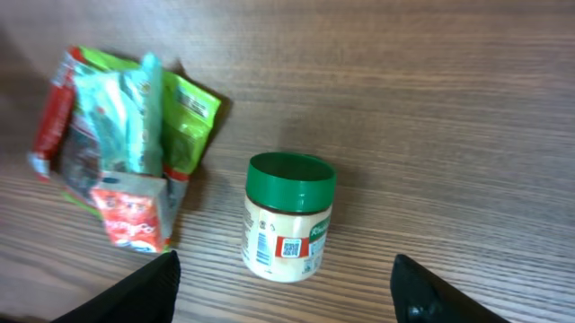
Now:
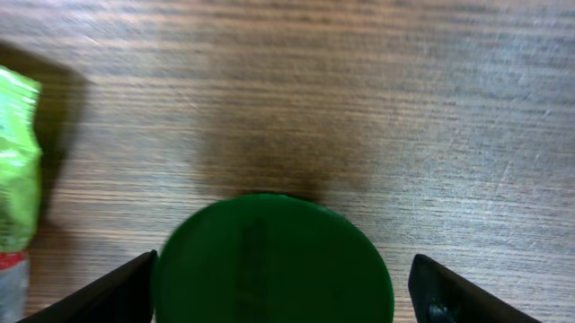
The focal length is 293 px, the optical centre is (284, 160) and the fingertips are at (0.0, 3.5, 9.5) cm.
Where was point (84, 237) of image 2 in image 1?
[214, 173]
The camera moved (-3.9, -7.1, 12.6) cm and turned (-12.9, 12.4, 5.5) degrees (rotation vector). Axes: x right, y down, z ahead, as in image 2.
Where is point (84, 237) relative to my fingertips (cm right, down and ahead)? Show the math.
In image 1: (214, 173)
Lens distortion: small
With the camera's turn undone = (214, 173) rotated by (12.9, -12.4, -5.5) degrees = (139, 115)
Disparity in y = 115 - 237 = -122 px
Pixels from centre = 115 - 160 = -45 px
Depth = (focal length × move down - pixels from centre × move ahead) / disparity = (293 × (-7.1) - (-45) × 12.6) / (-122) = (-2080.3 - (-567)) / (-122) = -1513.3 / (-122) = 12.4 cm
Right of the camera = (x - centre x) × depth / focal length = (84 - 284) × 12.4 / 293 = -8.5 cm
Down from the camera = (y - centre y) × depth / focal length = (237 - 160) × 12.4 / 293 = 3.3 cm
From the fingertips = (right, down, depth) - fingertips = (-8.5, 3.3, 12.4) - (0.0, 3.5, 9.5) = (-8.5, -0.2, 2.9) cm
Between the fingers? no
